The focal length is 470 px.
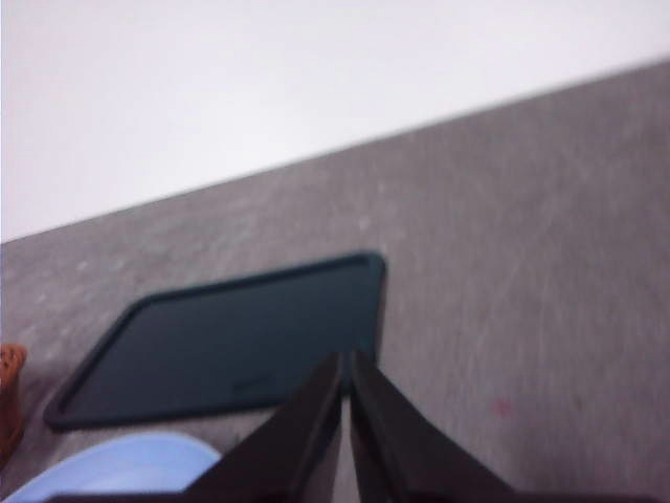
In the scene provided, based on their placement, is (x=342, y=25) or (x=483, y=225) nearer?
(x=483, y=225)

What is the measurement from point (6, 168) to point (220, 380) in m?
0.747

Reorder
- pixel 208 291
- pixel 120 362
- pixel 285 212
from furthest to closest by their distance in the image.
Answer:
pixel 285 212 > pixel 208 291 > pixel 120 362

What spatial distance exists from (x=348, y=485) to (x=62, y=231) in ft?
2.598

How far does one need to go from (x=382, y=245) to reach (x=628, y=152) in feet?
0.807

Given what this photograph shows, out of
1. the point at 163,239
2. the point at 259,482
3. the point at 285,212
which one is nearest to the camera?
the point at 259,482

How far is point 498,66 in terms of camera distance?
0.661 m

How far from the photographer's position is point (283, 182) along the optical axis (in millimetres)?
690

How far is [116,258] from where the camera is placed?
2.093ft

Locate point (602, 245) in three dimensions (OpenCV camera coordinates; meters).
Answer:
(0.186, -0.003, 0.344)

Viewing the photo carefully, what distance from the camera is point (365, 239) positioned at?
0.462 metres

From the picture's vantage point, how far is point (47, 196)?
856mm

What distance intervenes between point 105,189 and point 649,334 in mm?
834

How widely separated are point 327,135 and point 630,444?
0.608 m

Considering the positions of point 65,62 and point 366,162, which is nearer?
point 366,162

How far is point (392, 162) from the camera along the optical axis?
61.9 cm

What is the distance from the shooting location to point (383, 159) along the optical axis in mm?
641

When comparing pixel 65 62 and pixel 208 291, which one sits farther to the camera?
pixel 65 62

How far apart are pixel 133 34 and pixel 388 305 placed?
0.598m

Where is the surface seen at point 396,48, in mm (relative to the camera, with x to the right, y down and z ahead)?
(73, -282, 665)

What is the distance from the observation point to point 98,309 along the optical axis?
0.518 m

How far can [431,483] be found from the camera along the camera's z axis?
67 millimetres

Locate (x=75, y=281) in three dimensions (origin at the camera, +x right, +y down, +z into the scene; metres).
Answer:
(-0.345, 0.040, 0.612)
